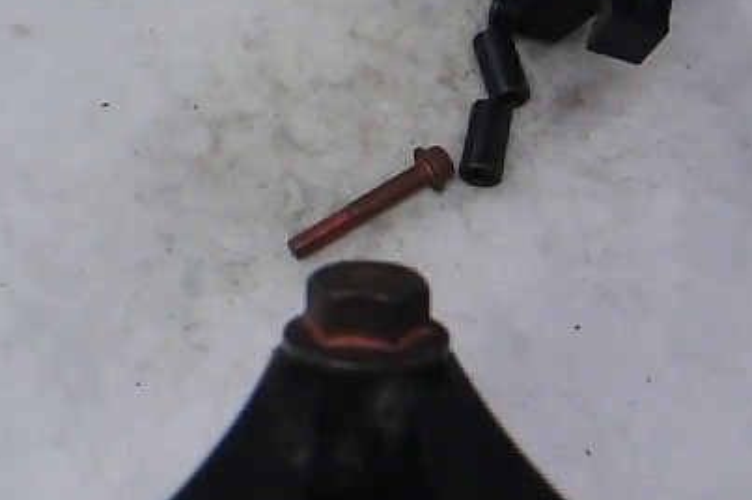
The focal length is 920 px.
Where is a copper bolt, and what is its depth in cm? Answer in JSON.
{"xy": [431, 170], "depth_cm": 37.3}
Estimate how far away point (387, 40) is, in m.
0.42
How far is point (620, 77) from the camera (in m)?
0.42
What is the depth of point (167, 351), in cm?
34.1
